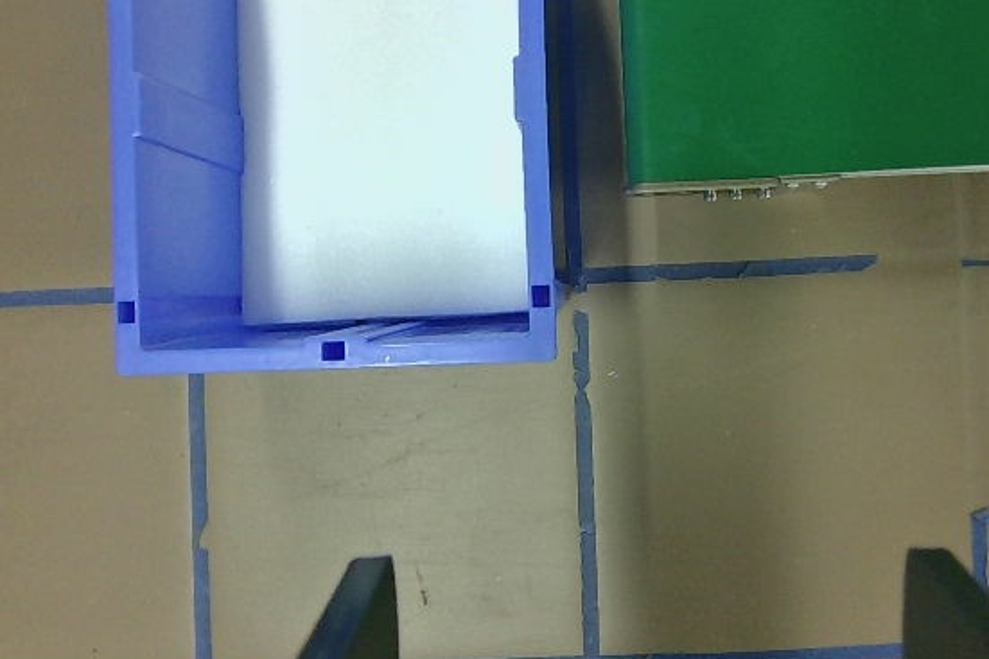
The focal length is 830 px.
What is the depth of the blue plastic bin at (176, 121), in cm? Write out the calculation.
Real size: about 21.1 cm
Opposite edges: (113, 109), (544, 97)
Apparent size = sqrt((544 - 113)^2 + (109 - 97)^2) = 431 px
Depth = focal length * real size / apparent size = 830 * 21.1 / 431 = 40.6 cm
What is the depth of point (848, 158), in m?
0.446
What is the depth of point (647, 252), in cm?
51.6
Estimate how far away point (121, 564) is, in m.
0.525
